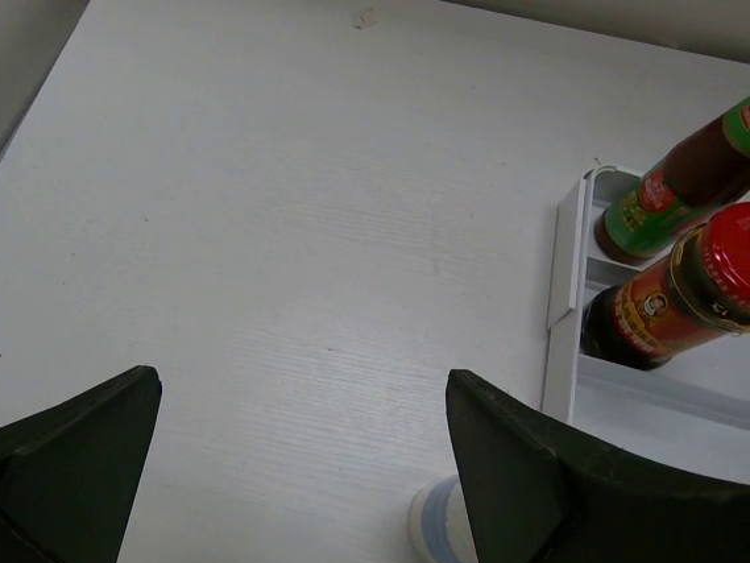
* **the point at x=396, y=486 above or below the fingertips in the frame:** below
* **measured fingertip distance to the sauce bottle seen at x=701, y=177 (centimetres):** 32.4
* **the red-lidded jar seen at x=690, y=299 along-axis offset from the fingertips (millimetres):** 112
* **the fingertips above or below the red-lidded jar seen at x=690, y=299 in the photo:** below
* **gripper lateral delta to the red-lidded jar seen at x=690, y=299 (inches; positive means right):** +8.4
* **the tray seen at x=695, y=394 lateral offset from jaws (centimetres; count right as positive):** +27.3
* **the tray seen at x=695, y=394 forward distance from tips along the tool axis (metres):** 0.111
